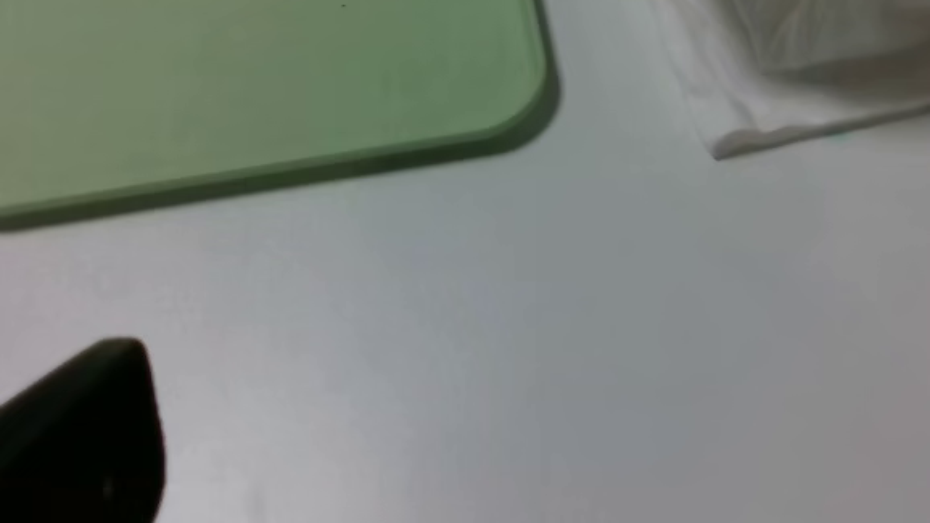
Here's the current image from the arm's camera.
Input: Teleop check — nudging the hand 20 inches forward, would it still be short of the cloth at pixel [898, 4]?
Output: No
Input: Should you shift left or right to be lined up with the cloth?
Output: right
